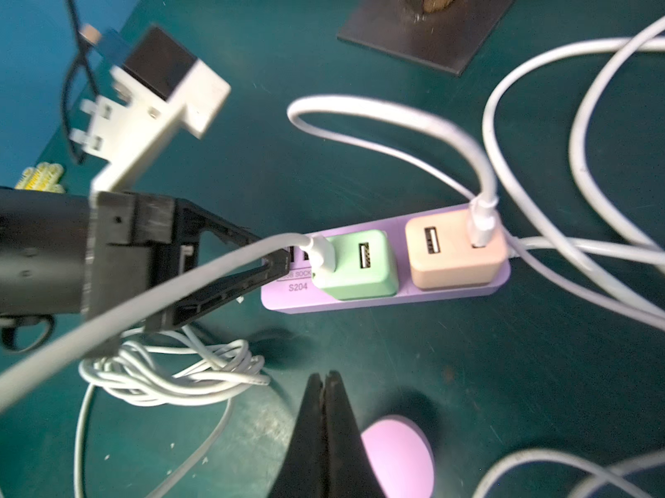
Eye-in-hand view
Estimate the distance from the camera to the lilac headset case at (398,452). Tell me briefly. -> That's 16.0 cm.
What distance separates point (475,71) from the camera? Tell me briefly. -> Roughly 23.4 cm from the viewpoint.
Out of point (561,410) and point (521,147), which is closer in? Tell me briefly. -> Looks like point (561,410).
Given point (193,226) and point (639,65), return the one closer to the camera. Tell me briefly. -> Point (193,226) is closer.
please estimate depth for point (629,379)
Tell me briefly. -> Close to 15.9 cm.
